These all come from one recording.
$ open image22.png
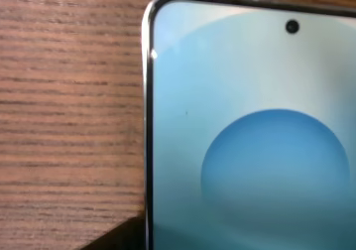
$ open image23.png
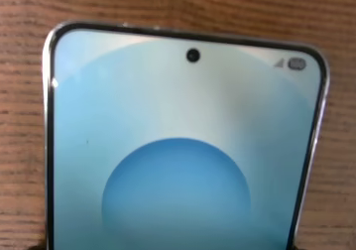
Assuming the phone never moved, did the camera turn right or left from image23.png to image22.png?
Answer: Left.
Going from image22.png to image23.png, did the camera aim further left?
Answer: No.
